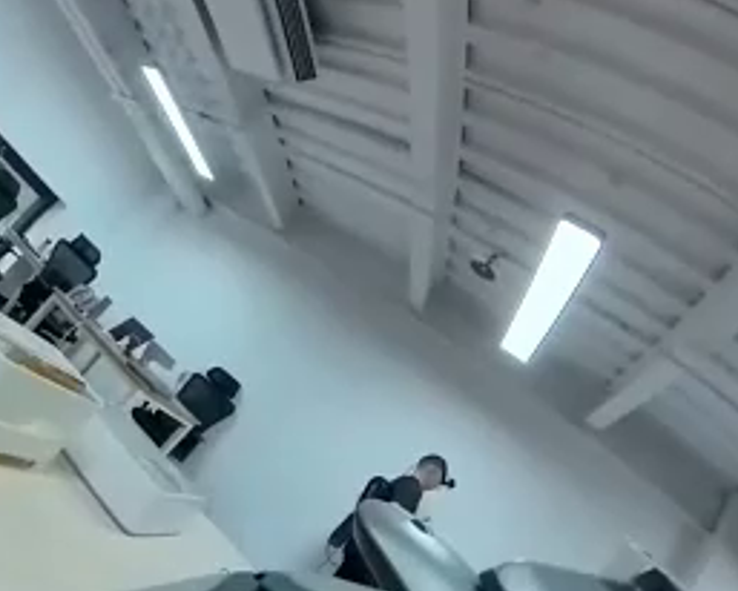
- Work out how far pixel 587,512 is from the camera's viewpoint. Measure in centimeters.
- 302.6 centimeters.
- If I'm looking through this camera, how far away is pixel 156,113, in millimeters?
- Around 3933 millimeters.
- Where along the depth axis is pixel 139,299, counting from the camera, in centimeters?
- It's roughly 418.5 centimeters from the lens.
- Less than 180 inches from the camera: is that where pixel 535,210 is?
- yes
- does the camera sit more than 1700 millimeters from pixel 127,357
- yes
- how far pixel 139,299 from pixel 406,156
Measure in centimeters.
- Close to 307.1 centimeters.
